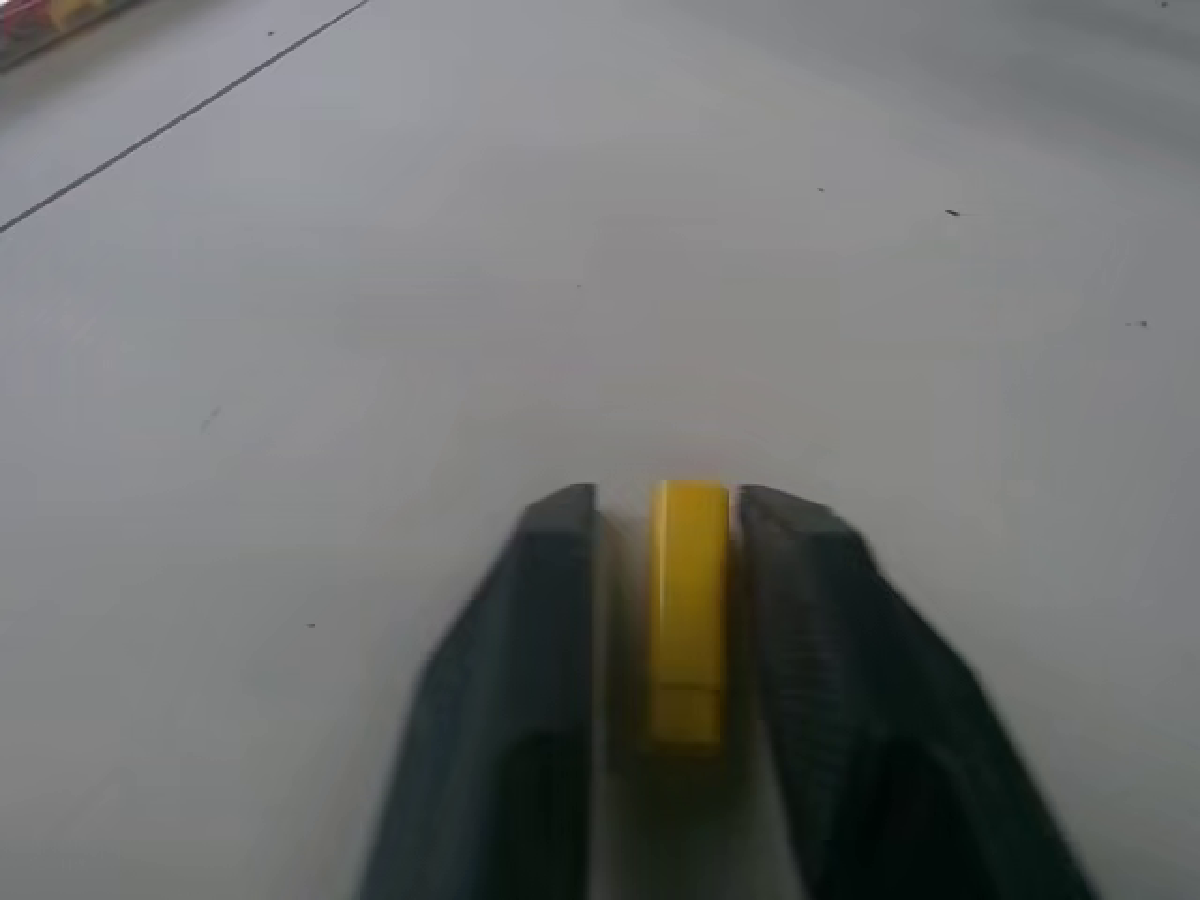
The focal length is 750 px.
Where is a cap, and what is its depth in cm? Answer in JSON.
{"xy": [689, 610], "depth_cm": 8.8}
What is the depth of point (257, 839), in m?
0.080
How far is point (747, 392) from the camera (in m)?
0.114
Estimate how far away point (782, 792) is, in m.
0.075
